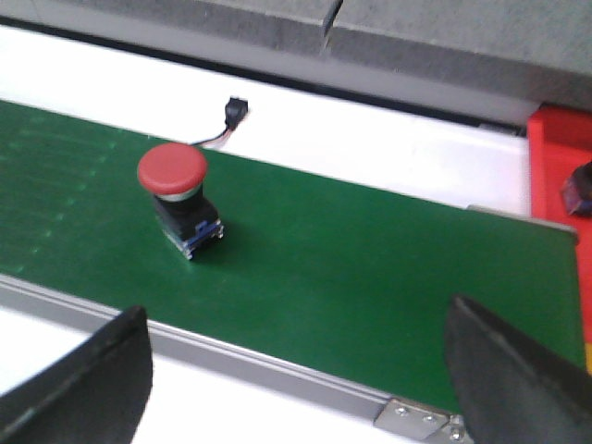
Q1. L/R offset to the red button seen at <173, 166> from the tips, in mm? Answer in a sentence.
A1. For the fingers to line up with the red button seen at <173, 166>, the hand should shift 72 millimetres to the left.

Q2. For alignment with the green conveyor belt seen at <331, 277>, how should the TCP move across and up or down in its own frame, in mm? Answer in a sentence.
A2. In the gripper's frame, pointing the fingers straight at the green conveyor belt seen at <331, 277> calls for a shift of 21 millimetres to the right and 75 millimetres down.

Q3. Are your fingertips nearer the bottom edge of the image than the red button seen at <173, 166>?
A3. Yes.

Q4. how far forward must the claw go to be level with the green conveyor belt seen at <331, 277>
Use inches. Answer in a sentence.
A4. Projected onto the approach axis, the distance from the fingertips to the green conveyor belt seen at <331, 277> comes to 6.6 inches.

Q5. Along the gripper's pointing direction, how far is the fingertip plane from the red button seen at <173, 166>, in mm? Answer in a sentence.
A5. The forward distance from the fingertips along the approach axis to the red button seen at <173, 166> is 153 millimetres.

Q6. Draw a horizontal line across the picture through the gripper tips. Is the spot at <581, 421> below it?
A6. Yes.

